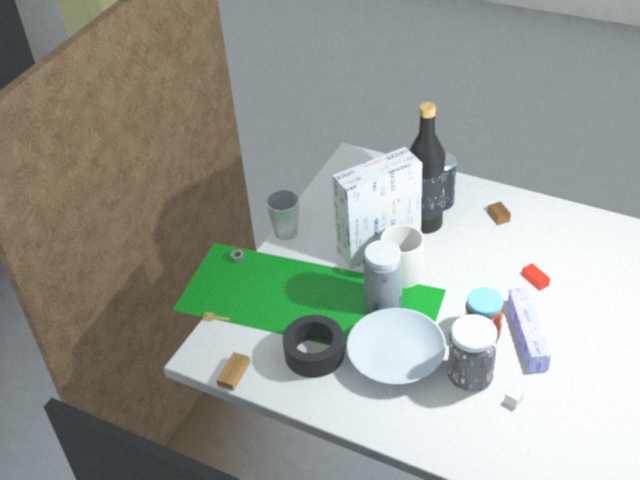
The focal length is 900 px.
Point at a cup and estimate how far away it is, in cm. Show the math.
Position in the image: (284, 213)
Edge pixels: (283, 189), (283, 239)
Apparent size = 239 - 189 = 50 px
Real size ≈ 10.7 cm
Depth = focal length * real size / apparent size = 900 * 10.7 / 50 = 192.6 cm
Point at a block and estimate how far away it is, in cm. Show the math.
Position in the image: (499, 213)
Edge pixels: (491, 204), (506, 222)
Apparent size = sqrt((506 - 491)^2 + (222 - 204)^2) = 23 px
Real size ≈ 5.2 cm
Depth = focal length * real size / apparent size = 900 * 5.2 / 23 = 203.5 cm
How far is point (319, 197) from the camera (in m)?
2.04
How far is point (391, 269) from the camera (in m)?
1.68
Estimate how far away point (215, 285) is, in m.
1.85
